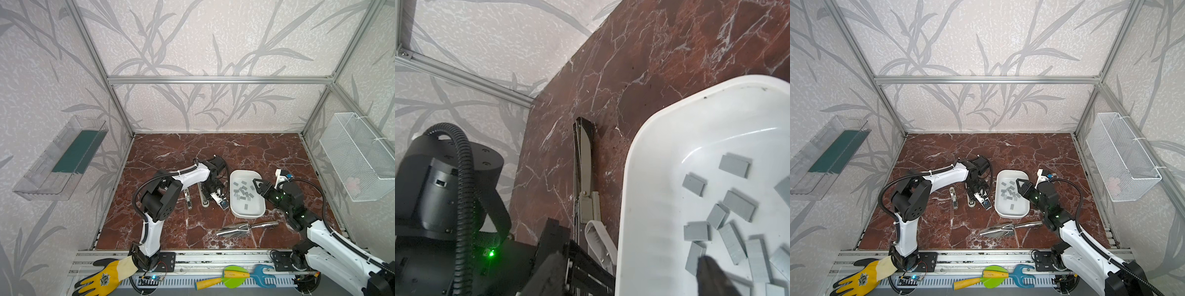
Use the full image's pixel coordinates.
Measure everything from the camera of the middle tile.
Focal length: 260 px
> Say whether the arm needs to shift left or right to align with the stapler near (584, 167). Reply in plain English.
The answer is left.
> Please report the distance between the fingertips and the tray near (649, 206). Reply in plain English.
About 6.2 inches from the tray near (649, 206).
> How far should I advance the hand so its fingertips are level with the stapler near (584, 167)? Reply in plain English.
Approximately 10.9 inches.
